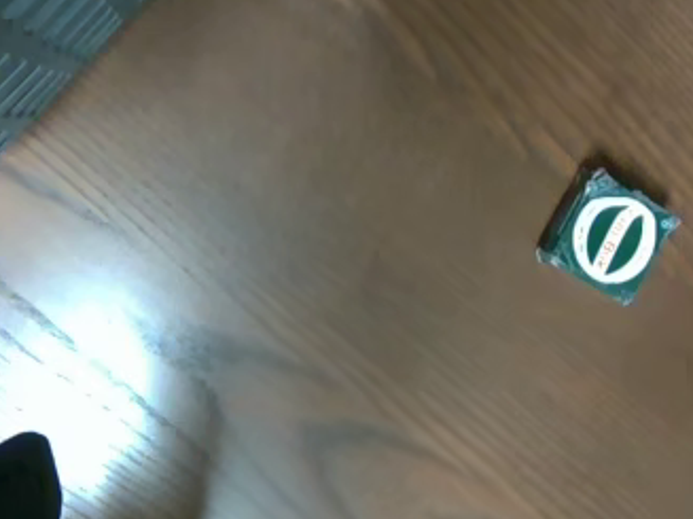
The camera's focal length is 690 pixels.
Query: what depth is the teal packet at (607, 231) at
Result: 41.2 centimeters
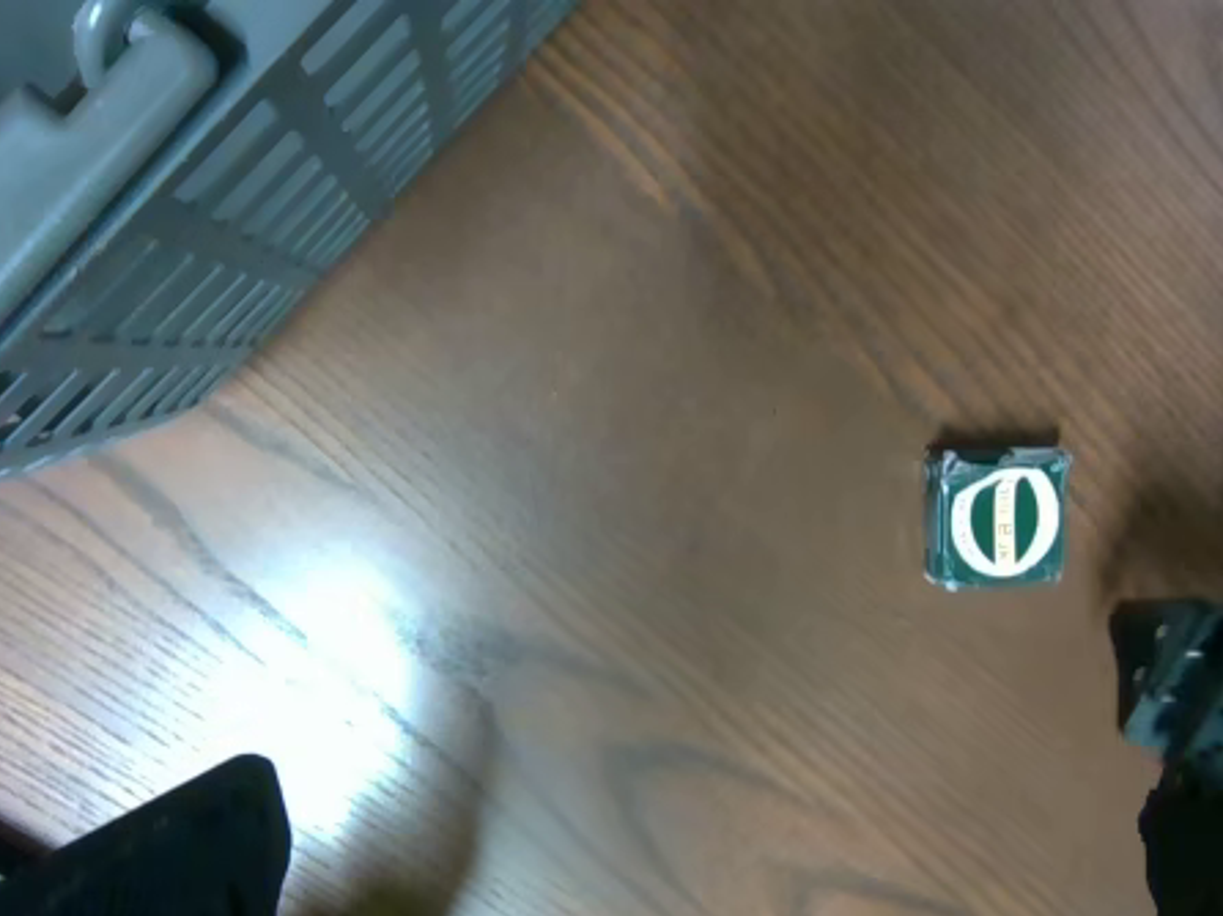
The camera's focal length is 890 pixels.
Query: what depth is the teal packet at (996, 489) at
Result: 41.2 centimeters
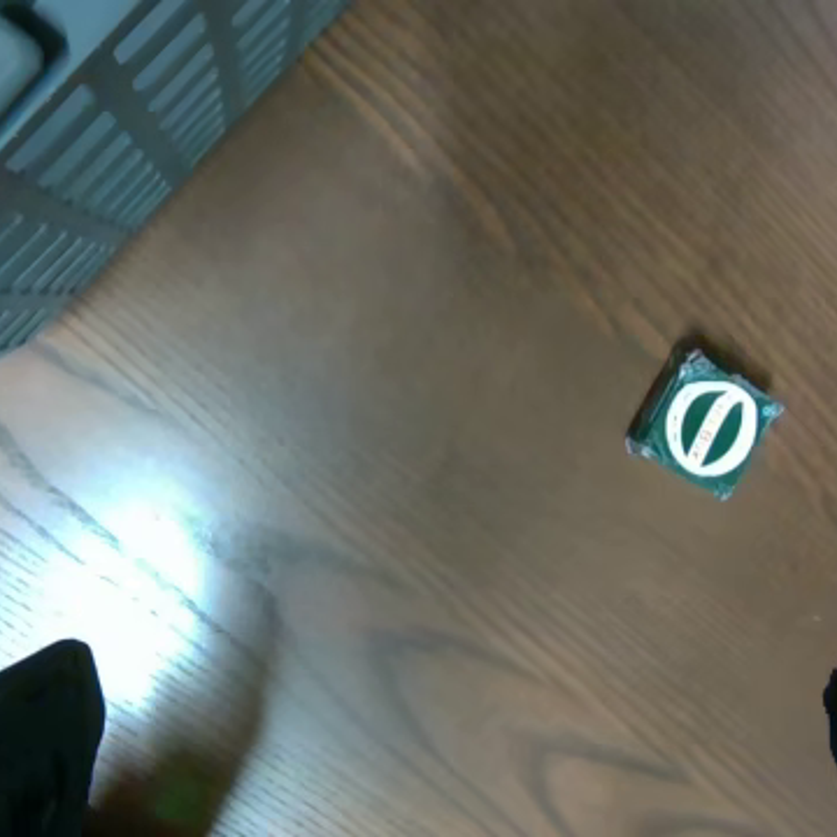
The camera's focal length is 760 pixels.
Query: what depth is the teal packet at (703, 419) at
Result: 41.2 centimeters
